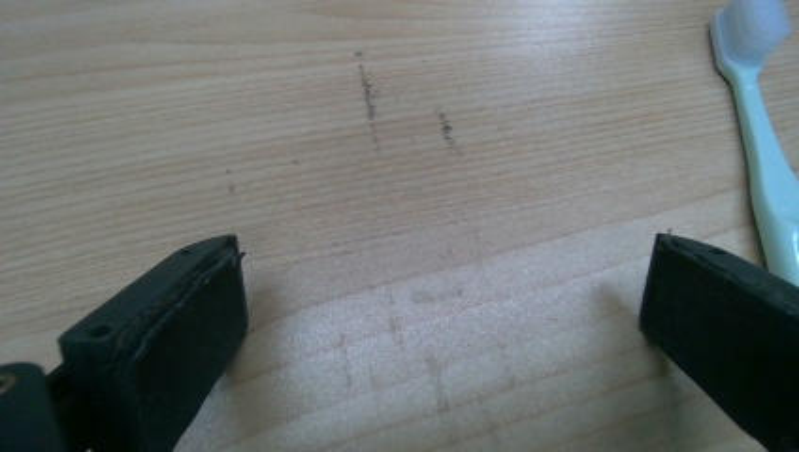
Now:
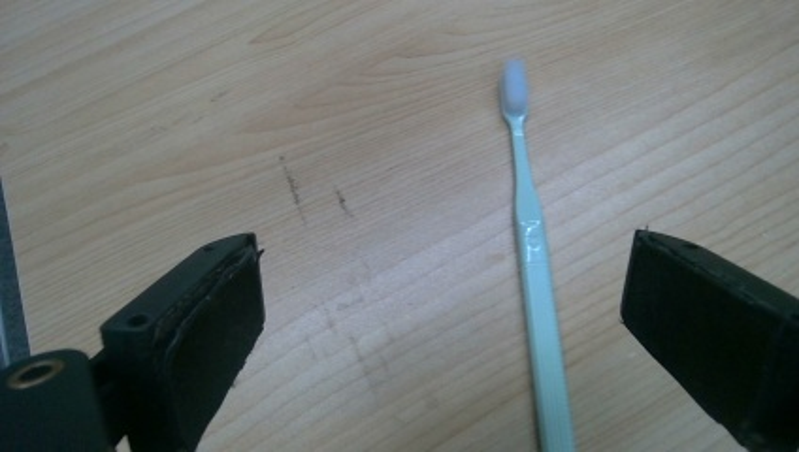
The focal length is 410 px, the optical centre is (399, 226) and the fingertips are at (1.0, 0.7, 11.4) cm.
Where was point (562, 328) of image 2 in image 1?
out of view
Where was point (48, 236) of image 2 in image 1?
out of view
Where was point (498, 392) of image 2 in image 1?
out of view
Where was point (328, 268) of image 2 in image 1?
[407, 226]
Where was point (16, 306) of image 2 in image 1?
out of view
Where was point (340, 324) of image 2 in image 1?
[411, 330]
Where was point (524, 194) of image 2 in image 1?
[773, 177]
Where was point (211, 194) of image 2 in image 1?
[235, 80]
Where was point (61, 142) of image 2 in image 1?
out of view
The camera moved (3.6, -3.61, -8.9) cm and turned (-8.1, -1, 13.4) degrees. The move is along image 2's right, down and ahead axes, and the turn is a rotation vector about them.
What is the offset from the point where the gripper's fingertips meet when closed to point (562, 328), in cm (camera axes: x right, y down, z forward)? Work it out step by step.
Match in image 1: out of view, so can't triangulate
Estimated depth ≈ 17.6 cm
Right of the camera = (x - centre x) × depth / focal length = (562 - 399) × 17.6 / 410 = 7.0 cm
Down from the camera = (y - centre y) × depth / focal length = (328 - 226) × 17.6 / 410 = 4.4 cm
From the fingertips = (right, down, depth) - fingertips = (7.0, 4.4, 17.6) - (1.0, 0.7, 11.4) = (6.0, 3.7, 6.2) cm
Between the fingers? no
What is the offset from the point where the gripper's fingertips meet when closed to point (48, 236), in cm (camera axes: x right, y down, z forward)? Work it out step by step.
Match in image 1: out of view, so can't triangulate
Estimated depth ≈ 22.0 cm
Right of the camera ≈ -19.1 cm
Down from the camera ≈ 0.6 cm
From the fingertips = (right, down, depth) - fingertips = (-19.1, 0.6, 22.0) - (1.0, 0.7, 11.4) = (-20.1, -0.1, 10.6) cm
Between the fingers? no
